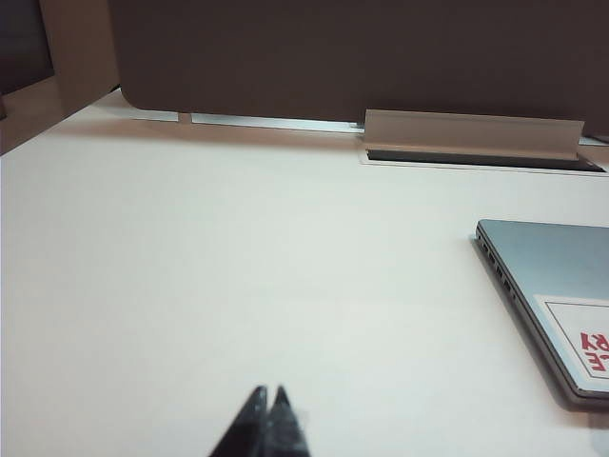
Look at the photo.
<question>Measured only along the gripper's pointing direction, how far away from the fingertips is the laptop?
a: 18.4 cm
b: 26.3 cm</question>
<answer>b</answer>
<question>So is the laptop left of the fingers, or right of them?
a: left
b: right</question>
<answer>b</answer>
